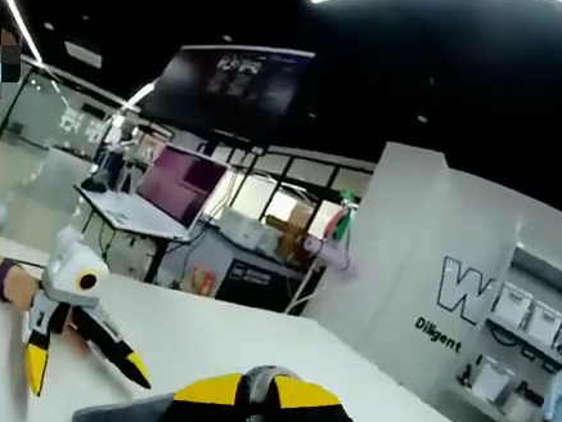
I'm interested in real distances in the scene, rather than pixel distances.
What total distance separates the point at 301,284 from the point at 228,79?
7.164 feet

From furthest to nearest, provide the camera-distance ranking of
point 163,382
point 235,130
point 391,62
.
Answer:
point 391,62 > point 235,130 > point 163,382

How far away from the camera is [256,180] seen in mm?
5394

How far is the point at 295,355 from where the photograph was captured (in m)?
0.650

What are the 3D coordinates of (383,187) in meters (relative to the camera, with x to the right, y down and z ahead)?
(1.120, -0.283, 2.824)

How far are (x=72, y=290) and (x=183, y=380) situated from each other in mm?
229

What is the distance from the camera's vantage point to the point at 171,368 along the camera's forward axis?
35.0cm

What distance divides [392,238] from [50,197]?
13.452ft

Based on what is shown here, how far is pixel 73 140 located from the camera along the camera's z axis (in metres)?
4.664

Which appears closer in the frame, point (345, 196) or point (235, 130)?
point (235, 130)

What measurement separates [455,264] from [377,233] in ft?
2.896

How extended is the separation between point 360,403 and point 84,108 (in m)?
6.968

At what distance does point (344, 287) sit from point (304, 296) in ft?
1.506

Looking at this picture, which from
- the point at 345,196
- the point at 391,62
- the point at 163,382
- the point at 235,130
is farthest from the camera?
the point at 345,196

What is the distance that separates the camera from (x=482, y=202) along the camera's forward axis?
2.237m

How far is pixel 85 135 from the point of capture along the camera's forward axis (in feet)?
15.910

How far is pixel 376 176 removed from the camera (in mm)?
2918

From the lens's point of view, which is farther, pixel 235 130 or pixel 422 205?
pixel 422 205

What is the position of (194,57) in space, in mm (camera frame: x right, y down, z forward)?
(-298, -588, 867)

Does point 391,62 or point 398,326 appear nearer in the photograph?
point 391,62

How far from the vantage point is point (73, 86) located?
4444 millimetres

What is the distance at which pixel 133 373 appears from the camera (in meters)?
0.240

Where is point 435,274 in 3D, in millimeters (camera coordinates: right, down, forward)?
(1518, 555, 2298)
